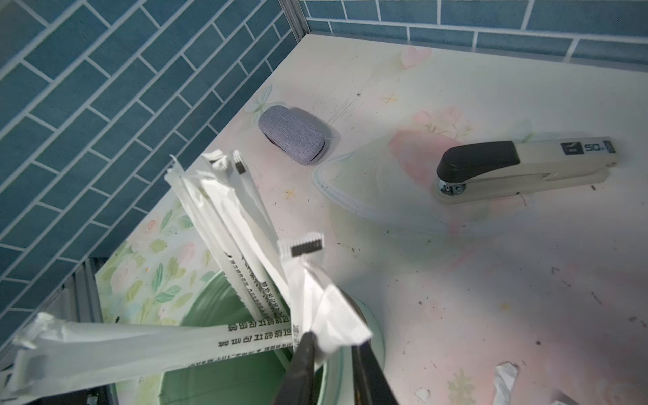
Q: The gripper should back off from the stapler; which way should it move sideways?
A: left
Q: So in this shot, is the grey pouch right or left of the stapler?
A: left
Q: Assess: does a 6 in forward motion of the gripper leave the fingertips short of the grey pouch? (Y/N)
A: Y.
